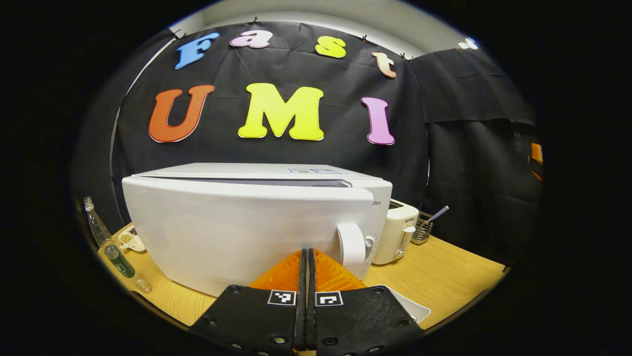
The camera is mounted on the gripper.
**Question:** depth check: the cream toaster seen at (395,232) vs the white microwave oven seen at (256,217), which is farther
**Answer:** the cream toaster

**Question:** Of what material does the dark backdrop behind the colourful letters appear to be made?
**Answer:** Black fabric

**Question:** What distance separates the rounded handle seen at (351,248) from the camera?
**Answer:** 0.123 m

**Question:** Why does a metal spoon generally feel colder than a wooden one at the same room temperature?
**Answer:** Metal conducts heat away from the hand more rapidly than wood does.

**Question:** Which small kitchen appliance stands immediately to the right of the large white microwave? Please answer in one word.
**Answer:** Toaster

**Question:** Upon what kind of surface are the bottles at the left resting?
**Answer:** A light wooden tabletop

